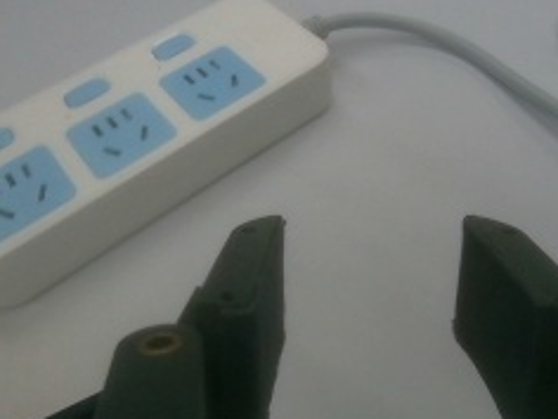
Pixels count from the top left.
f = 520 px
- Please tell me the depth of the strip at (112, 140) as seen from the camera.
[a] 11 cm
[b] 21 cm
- [b] 21 cm
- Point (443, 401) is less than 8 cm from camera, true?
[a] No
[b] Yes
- [a] No
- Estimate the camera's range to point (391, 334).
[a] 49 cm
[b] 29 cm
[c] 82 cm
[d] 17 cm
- [d] 17 cm
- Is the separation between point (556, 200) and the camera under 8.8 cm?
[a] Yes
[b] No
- [b] No
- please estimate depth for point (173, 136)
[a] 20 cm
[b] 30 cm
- [a] 20 cm
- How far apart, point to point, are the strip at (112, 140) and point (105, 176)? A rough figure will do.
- 2 cm
